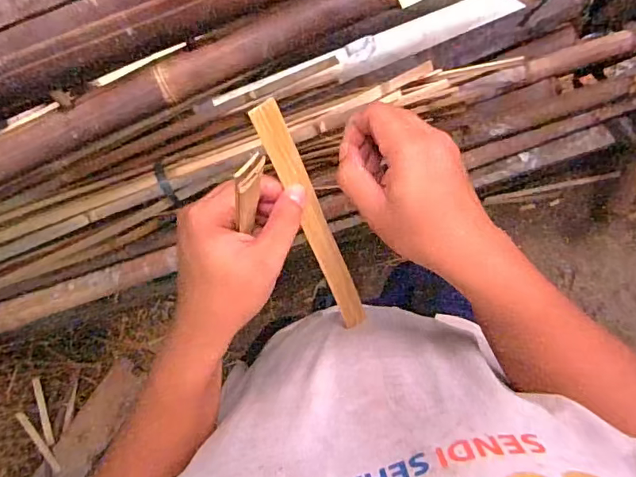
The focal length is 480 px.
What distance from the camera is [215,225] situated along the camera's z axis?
0.329 meters

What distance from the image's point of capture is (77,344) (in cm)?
152.5

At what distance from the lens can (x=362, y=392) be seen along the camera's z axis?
1.087 ft

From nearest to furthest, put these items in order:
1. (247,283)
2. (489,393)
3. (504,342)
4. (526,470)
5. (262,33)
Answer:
(526,470) < (489,393) < (247,283) < (504,342) < (262,33)

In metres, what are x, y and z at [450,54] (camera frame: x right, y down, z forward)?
(0.291, -0.403, 1.071)

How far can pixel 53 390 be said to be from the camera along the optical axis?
1.505 meters

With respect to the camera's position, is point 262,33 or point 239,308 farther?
point 262,33

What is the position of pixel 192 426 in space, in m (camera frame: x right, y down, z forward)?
(-0.095, 0.143, 0.364)

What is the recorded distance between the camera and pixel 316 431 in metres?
0.304

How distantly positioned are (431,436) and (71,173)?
1.036 meters

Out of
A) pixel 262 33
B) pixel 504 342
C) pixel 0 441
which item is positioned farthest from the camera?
pixel 0 441

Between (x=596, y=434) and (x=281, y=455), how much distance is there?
0.614 ft

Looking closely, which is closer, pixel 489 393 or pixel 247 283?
pixel 489 393

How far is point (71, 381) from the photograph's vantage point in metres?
1.534

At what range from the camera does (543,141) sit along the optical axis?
115.1 centimetres

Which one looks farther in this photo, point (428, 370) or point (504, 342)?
point (504, 342)

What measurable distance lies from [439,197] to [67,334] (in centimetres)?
149.3

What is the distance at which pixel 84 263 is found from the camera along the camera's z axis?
1.102 m

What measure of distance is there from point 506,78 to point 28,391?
158.0 cm

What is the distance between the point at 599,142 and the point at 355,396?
1137 mm

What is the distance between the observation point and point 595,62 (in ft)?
3.752

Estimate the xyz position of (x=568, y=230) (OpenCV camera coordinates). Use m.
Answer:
(0.774, -0.024, 1.515)

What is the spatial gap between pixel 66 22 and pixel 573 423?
1.352 feet
